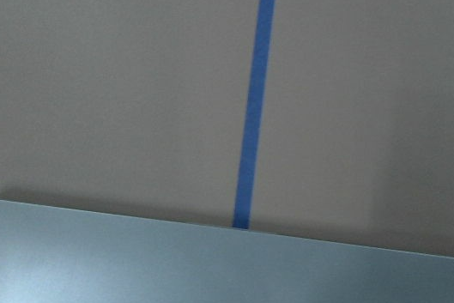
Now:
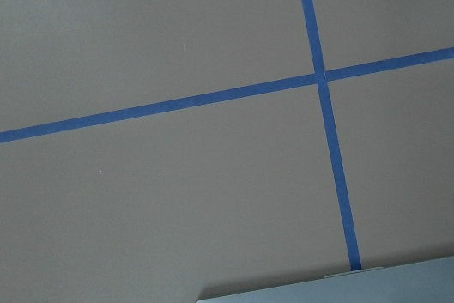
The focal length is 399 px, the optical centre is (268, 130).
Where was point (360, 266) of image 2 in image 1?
[247, 225]
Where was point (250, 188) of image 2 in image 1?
[127, 66]
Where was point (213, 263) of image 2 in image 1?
[36, 158]
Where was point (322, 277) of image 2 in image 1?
[186, 225]
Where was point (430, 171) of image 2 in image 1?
[386, 117]
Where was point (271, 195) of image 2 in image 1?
[153, 84]
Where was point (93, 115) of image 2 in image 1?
out of view
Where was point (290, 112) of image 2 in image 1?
out of view
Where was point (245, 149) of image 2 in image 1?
[139, 11]
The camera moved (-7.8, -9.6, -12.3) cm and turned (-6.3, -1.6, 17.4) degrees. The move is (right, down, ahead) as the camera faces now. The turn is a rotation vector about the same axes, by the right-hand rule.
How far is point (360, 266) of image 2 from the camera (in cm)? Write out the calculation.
Match in image 1: (247, 225)
Lens distortion: small
With the camera's turn undone = (247, 225) rotated by (6.3, 1.6, -17.4) degrees = (281, 180)
Disparity in y = 180 - 266 = -86 px
Pixels from centre = 180 - 130 = 50 px
Depth = (focal length * move down - pixels from centre * move ahead) / disparity = (399 * (-9.6) - 50 * (-12.3)) / (-86) = (-3830.4 - (-615)) / (-86) = -3215.4 / (-86) = 37.4 cm
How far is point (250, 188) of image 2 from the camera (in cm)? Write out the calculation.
Match in image 1: (127, 66)
Lens distortion: small
With the camera's turn undone = (127, 66) rotated by (6.3, 1.6, -17.4) degrees = (118, 66)
Disparity in x = 118 - 250 = -132 px
Pixels from centre = 118 - 268 = -150 px
Depth = (focal length * move right - pixels from centre * move ahead) / disparity = (399 * (-7.8) - (-150) * (-12.3)) / (-132) = (-3112.2 - 1845) / (-132) = -4957.2 / (-132) = 37.6 cm
